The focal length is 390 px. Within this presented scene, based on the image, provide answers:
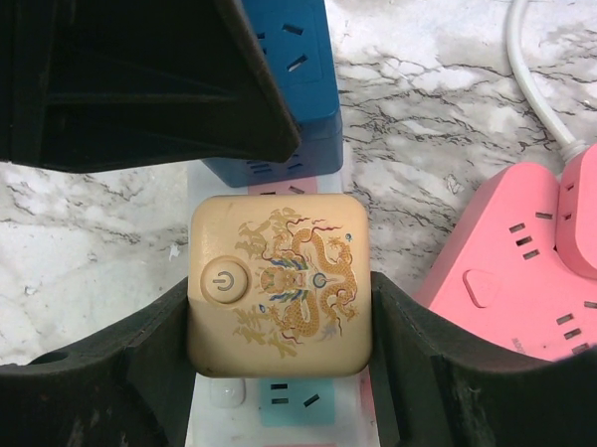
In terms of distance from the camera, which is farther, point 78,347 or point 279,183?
point 279,183

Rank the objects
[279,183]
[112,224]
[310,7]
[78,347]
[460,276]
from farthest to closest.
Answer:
[112,224] > [279,183] > [460,276] > [310,7] > [78,347]

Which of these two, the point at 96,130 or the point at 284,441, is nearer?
the point at 96,130

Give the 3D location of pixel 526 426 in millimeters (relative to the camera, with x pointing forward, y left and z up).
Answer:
(50, -30, -27)

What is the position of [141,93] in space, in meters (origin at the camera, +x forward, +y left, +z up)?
(0.091, 0.036, 0.030)

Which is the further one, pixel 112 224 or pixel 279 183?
pixel 112 224

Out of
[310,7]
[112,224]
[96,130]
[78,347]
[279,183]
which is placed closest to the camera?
[78,347]

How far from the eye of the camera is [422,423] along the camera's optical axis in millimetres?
83

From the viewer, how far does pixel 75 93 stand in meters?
0.082

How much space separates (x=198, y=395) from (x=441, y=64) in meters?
0.218

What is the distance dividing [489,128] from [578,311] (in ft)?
0.342

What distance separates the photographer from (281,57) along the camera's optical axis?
0.453 ft

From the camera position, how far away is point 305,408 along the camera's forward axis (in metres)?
0.170

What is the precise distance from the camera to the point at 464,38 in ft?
0.732

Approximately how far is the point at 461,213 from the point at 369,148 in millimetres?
61

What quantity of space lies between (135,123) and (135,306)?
14.7 cm

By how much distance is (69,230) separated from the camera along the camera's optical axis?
0.241m

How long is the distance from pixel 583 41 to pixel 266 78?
20.7 cm

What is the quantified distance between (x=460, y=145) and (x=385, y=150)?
0.132 ft

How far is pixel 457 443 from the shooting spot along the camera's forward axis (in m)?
0.067

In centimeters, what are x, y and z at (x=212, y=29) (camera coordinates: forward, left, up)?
(8.9, 1.9, 4.4)

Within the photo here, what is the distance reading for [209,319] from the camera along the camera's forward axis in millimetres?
115

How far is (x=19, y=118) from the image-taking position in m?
0.079
